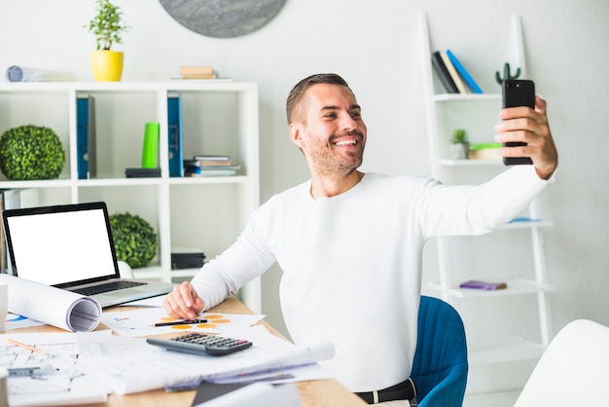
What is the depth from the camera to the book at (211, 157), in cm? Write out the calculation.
Edge pixels: (193, 157), (230, 158)
Actual size parallel to the image plane ≈ 15.5 cm
Size in pixels = √((230 − 193)² + (158 − 157)²) = 37 px
Focal length ≈ 740 px
Depth = focal length × actual size / size in pixels = 740 × 15.5 / 37 = 310.0 cm
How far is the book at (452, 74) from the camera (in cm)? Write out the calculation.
Edge pixels: (442, 51), (464, 94)
Actual size parallel to the image plane ≈ 23.1 cm
Size in pixels = √((464 − 442)² + (94 − 51)²) = 48 px
Depth = focal length × actual size / size in pixels = 740 × 23.1 / 48 = 356.1 cm
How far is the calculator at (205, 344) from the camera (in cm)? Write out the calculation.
Edge pixels: (147, 338), (244, 349)
Actual size parallel to the image plane ≈ 16.8 cm
Size in pixels = √((244 − 147)² + (349 − 338)²) = 98 px
Depth = focal length × actual size / size in pixels = 740 × 16.8 / 98 = 126.9 cm
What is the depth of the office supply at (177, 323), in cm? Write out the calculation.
Edge pixels: (154, 324), (207, 320)
Actual size parallel to the image plane ≈ 11.8 cm
Size in pixels = √((207 − 154)² + (324 − 320)²) = 53 px
Depth = focal length × actual size / size in pixels = 740 × 11.8 / 53 = 164.8 cm
